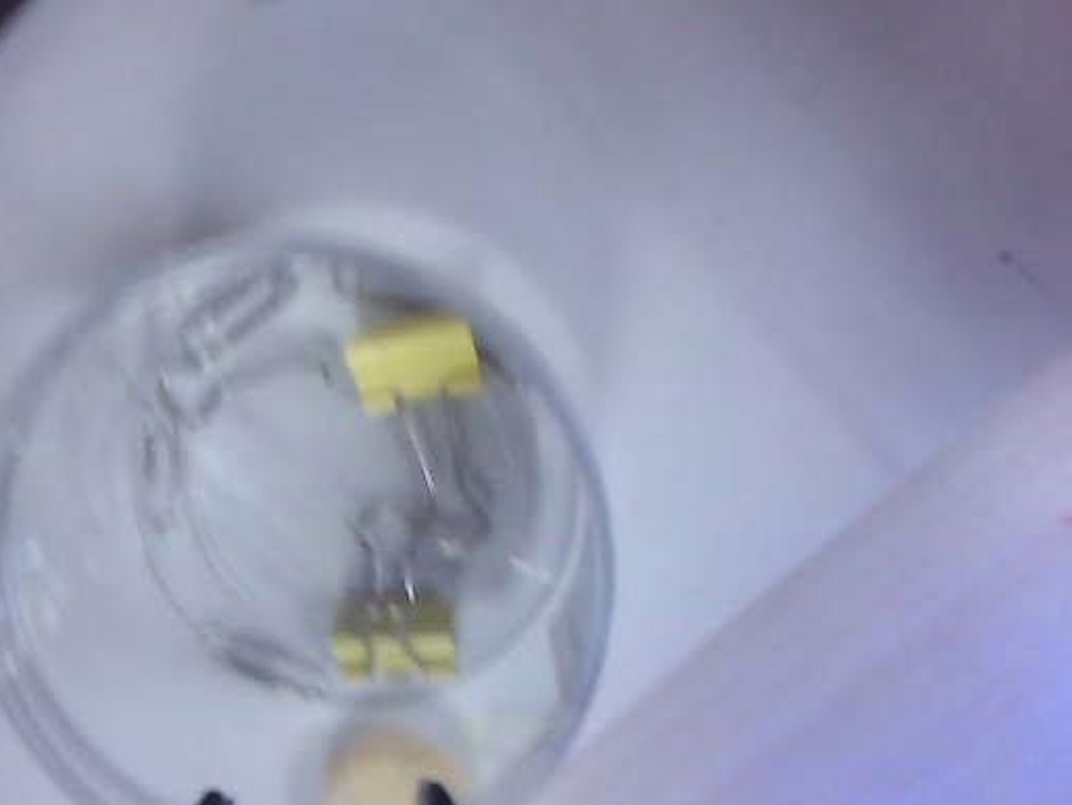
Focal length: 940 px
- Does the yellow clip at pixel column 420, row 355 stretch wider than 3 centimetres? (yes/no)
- no
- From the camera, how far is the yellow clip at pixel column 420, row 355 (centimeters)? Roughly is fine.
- It's about 19 centimetres away.
